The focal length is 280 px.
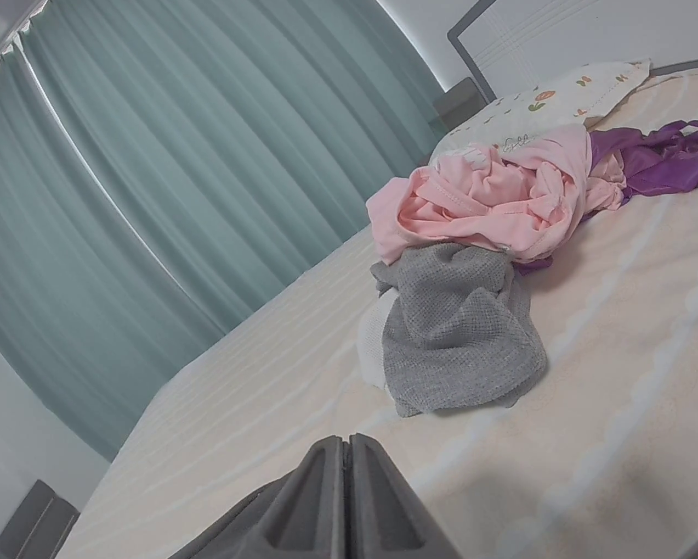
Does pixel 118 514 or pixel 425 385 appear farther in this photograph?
pixel 118 514

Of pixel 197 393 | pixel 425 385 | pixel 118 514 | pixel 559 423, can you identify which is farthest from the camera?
pixel 197 393

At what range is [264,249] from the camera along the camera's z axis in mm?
1337

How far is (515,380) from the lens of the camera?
161 mm

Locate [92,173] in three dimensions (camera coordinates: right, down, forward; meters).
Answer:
(-1.311, -0.561, 1.086)

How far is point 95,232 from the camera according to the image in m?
1.173

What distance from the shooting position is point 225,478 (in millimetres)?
292

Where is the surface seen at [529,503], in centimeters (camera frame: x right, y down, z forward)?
(10.1, 12.1, 11.2)

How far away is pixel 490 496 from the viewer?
0.427ft

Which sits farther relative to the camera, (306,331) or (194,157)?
(194,157)

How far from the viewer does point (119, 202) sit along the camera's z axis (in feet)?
3.782

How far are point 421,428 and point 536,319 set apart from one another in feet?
0.450

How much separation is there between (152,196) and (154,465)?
48.07 inches

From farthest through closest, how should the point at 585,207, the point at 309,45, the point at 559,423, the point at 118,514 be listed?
the point at 309,45 → the point at 118,514 → the point at 585,207 → the point at 559,423

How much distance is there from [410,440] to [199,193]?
1382 mm

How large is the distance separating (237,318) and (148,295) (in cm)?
51.2

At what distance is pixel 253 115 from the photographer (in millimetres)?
1177

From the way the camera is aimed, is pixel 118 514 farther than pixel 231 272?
No

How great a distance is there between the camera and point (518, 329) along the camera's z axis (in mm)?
176

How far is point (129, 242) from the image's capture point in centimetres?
122.4

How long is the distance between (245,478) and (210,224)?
124.1 cm

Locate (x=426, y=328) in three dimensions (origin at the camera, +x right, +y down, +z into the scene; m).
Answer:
(0.061, 0.037, 0.215)

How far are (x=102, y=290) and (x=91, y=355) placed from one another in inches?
18.44
